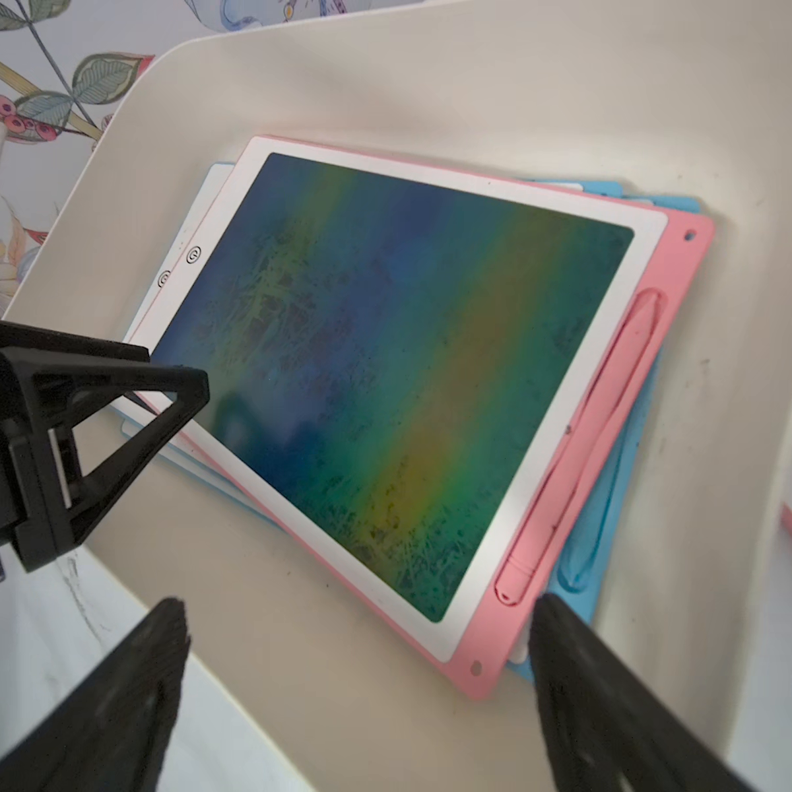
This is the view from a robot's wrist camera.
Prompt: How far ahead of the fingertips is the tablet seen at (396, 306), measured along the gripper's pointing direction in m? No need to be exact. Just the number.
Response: 0.13

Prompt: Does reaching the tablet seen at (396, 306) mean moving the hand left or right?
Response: right

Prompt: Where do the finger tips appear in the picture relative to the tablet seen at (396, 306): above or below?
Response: below

